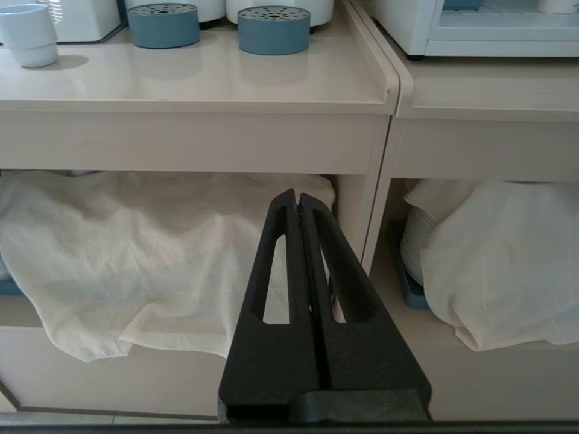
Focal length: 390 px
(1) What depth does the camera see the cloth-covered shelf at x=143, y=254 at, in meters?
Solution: 0.757 meters
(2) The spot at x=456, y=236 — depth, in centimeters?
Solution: 73.2 centimeters
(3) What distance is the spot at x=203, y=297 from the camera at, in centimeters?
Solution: 77.2 centimeters
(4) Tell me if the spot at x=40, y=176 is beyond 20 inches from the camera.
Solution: Yes
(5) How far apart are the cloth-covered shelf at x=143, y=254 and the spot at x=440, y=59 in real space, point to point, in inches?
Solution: 24.6 inches
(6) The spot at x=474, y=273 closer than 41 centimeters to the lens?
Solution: No
